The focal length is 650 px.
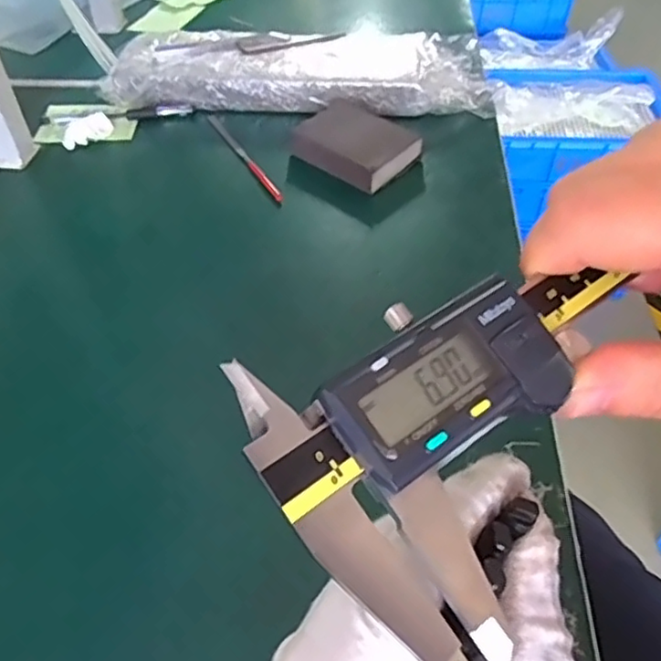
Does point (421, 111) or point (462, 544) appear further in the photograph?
point (421, 111)

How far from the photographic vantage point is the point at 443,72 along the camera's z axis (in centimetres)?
61.3

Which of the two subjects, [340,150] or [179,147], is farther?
[179,147]

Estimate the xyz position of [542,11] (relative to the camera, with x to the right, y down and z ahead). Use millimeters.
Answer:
(512, -770, 1565)

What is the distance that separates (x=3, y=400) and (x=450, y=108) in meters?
0.547

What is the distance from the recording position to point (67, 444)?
720mm

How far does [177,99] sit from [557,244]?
20.95 inches

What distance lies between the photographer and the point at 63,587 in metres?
0.652

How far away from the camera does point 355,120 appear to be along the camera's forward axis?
0.569m

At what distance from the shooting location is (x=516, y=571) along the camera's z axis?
162 millimetres

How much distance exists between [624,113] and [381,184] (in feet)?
3.080

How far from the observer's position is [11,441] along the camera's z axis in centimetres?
69.0

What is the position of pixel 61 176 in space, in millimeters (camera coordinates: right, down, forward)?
(-246, -141, 594)

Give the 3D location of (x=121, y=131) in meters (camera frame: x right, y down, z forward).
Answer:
(-0.195, -0.186, 0.607)

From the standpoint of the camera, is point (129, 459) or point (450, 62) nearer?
point (450, 62)

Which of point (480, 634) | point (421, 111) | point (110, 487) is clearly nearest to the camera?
point (480, 634)

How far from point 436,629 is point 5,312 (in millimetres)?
682

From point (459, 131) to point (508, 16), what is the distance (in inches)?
46.32

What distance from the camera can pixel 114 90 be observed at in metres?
0.620

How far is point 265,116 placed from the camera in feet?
2.050

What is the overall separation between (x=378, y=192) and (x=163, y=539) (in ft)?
1.526

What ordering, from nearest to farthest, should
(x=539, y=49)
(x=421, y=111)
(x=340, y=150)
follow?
(x=340, y=150), (x=421, y=111), (x=539, y=49)

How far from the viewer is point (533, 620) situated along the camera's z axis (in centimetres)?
15.4
